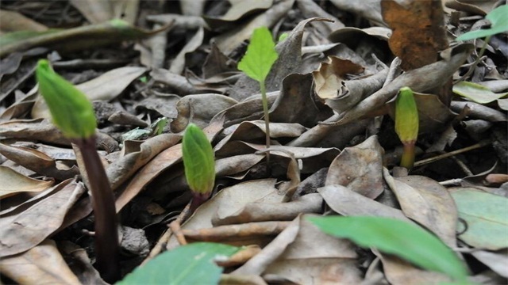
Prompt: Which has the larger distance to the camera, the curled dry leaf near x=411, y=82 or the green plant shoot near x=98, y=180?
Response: the curled dry leaf

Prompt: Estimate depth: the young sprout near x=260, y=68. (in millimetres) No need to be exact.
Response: 460 mm

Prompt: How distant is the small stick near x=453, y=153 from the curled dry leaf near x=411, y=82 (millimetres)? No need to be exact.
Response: 53 mm

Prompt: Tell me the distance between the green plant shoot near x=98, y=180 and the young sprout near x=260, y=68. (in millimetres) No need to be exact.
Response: 108 mm

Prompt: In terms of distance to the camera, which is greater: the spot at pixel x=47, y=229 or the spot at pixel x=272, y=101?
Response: the spot at pixel x=272, y=101

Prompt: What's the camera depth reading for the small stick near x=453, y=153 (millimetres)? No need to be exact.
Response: 505 mm

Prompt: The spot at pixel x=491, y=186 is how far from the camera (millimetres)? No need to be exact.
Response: 476 mm

